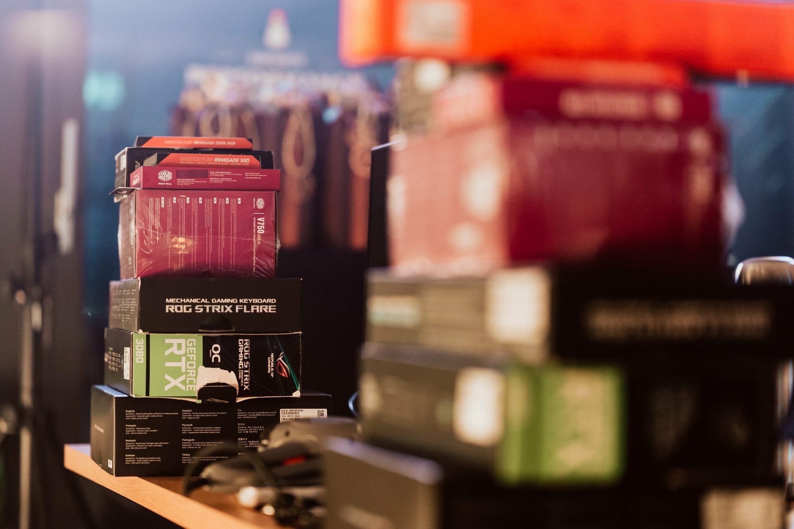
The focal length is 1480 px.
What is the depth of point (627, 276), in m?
1.03
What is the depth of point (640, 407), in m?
1.04
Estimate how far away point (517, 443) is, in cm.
101.5
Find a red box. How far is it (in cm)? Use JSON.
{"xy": [557, 178], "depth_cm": 104.6}
